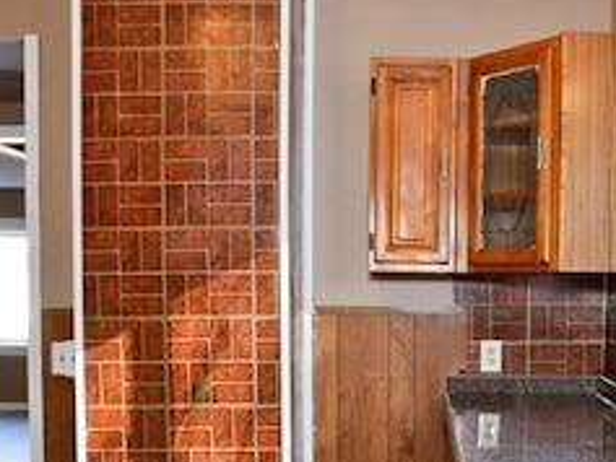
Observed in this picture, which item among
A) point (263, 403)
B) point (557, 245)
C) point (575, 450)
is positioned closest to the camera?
point (575, 450)

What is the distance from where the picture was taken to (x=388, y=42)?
3023 millimetres

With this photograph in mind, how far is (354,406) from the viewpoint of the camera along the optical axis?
2.88 metres

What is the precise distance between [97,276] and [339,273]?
2.84 feet

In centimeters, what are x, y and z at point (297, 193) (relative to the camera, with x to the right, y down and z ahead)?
(-2, -13, 287)

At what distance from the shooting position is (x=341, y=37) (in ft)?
10.0

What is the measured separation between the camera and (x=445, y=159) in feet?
8.80

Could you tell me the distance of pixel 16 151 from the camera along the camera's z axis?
19.3ft

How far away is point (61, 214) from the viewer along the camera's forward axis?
3.07m

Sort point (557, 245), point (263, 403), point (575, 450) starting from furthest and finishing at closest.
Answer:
1. point (263, 403)
2. point (557, 245)
3. point (575, 450)

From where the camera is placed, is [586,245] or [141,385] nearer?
[586,245]

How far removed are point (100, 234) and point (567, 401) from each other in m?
1.71

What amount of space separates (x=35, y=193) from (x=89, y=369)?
0.76 m

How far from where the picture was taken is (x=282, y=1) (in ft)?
8.72

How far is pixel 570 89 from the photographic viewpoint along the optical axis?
2.25 metres

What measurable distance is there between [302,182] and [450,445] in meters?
1.25

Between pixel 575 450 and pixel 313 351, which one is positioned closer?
pixel 575 450

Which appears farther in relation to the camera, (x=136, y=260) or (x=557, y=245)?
(x=136, y=260)

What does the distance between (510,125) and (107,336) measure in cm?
152

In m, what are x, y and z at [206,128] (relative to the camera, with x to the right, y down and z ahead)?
(-0.31, -0.32, 2.68)

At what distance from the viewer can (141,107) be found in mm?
2718

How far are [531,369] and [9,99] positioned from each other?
2.88 metres

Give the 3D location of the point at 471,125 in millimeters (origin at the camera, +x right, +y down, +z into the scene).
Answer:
(576, -359, 2634)
